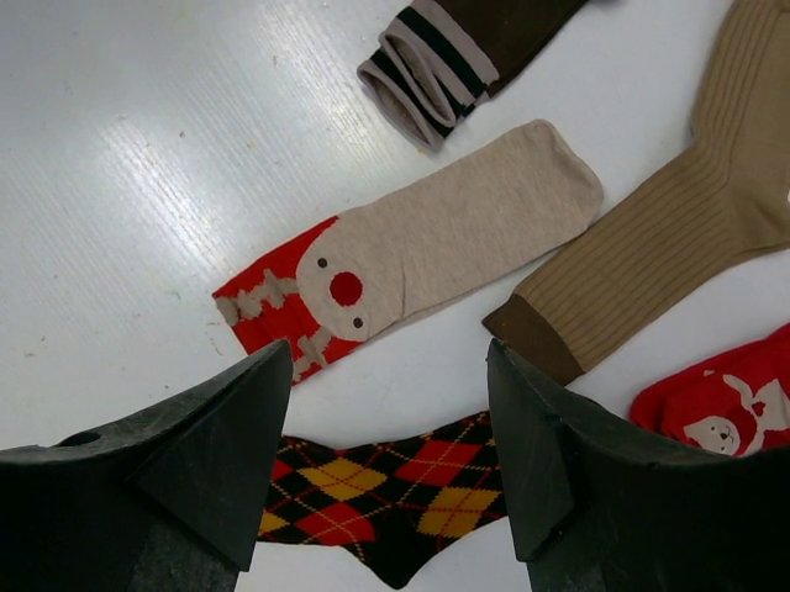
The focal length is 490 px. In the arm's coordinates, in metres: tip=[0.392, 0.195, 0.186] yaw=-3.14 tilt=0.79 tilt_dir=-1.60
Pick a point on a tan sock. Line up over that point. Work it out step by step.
Tan sock: at (390, 259)
Spot straight below the gripper: (392, 299)
Error right in the image ≈ 0.000 m
Error up in the image ≈ 0.025 m
Image right, in the arm's axes = (cos(yaw), sin(yaw)) = (cos(-3.14), sin(-3.14)) = (-1.000, -0.002)
Image up, in the arm's axes = (-sin(yaw), cos(yaw)) = (0.002, -1.000)
Move = error right × image right + error up × image up = 0.000 × (-1.000, -0.002) + 0.025 × (0.002, -1.000) = (0.000, -0.025) m
Target = tip + move = (0.392, 0.195) + (0.000, -0.025) = (0.392, 0.170) m
Distance to move = √(0.000² + (-0.025)²) = 0.025 m
Already lined up (within 0.02 m)? 0.025 ≥ 0.02, so no
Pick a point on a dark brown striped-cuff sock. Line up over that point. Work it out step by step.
Dark brown striped-cuff sock: at (448, 54)
Spot straight below the gripper: (392, 299)
Error right in the image ≈ 0.036 m
Error up in the image ≈ 0.151 m
Image right, in the arm's axes = (cos(yaw), sin(yaw)) = (cos(-3.14), sin(-3.14)) = (-1.000, -0.002)
Image up, in the arm's axes = (-sin(yaw), cos(yaw)) = (0.002, -1.000)
Move = error right × image right + error up × image up = 0.036 × (-1.000, -0.002) + 0.151 × (0.002, -1.000) = (-0.036, -0.151) m
Target = tip + move = (0.392, 0.195) + (-0.036, -0.151) = (0.356, 0.044) m
Distance to move = √((-0.036)² + (-0.151)²) = 0.155 m
Already lined up (within 0.02 m)? 0.155 ≥ 0.02, so no
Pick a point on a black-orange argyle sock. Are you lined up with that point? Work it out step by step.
Black-orange argyle sock: at (393, 502)
Spot straight below the gripper: (392, 299)
Error right in the image ≈ 0.001 m
Error up in the image ≈ -0.138 m
Image right, in the arm's axes = (cos(yaw), sin(yaw)) = (cos(-3.14), sin(-3.14)) = (-1.000, -0.002)
Image up, in the arm's axes = (-sin(yaw), cos(yaw)) = (0.002, -1.000)
Move = error right × image right + error up × image up = 0.001 × (-1.000, -0.002) + (-0.138) × (0.002, -1.000) = (-0.001, 0.138) m
Target = tip + move = (0.392, 0.195) + (-0.001, 0.138) = (0.391, 0.333) m
Distance to move = √((-0.001)² + 0.138²) = 0.138 m
Lined up (within 0.02 m)? 0.138 ≥ 0.02, so no
